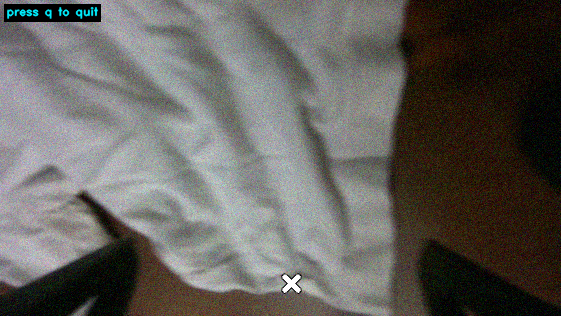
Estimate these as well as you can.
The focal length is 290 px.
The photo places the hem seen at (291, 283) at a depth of 21.1 cm.
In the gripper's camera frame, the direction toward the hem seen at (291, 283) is down.
